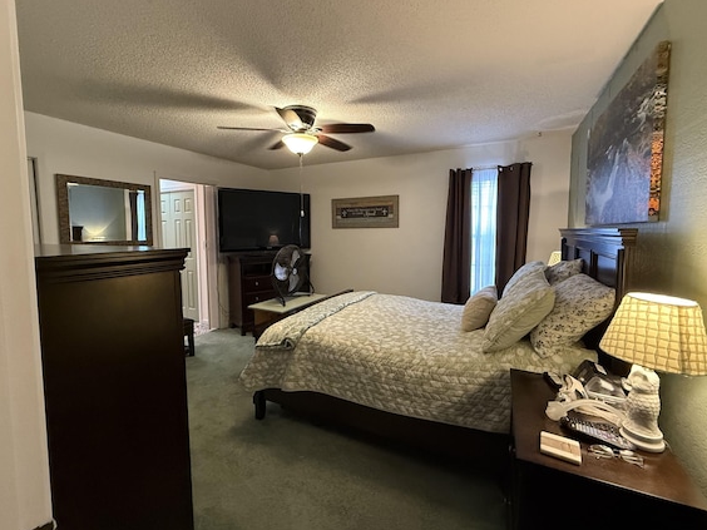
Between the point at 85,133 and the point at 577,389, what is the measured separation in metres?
4.14

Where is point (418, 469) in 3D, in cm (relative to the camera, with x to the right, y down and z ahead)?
(37, 118, 200)

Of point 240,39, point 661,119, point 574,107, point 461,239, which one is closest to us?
point 661,119

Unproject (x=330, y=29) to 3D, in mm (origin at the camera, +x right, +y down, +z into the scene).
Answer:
(-113, -1144, 1612)

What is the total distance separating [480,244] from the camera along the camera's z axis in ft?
13.0

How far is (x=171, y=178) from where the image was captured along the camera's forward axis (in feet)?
12.7

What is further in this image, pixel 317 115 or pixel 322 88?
pixel 317 115

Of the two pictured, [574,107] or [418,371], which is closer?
[418,371]

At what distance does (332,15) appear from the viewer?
151cm

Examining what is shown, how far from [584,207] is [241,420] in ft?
10.1

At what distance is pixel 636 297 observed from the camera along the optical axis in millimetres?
1113

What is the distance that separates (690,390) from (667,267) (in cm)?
47

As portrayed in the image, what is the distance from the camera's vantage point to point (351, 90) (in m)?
2.32

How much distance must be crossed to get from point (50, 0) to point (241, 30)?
762mm

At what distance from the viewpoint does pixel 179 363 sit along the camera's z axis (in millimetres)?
1089

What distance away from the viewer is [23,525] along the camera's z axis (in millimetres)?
476

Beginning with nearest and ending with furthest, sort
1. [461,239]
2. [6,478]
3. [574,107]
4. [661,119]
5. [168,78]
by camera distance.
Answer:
[6,478] → [661,119] → [168,78] → [574,107] → [461,239]

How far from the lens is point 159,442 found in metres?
1.04

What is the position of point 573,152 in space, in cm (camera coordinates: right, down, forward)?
(217, -112, 335)

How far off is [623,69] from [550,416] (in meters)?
1.97

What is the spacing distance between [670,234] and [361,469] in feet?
6.19

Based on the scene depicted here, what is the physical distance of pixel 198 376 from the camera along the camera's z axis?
10.5ft
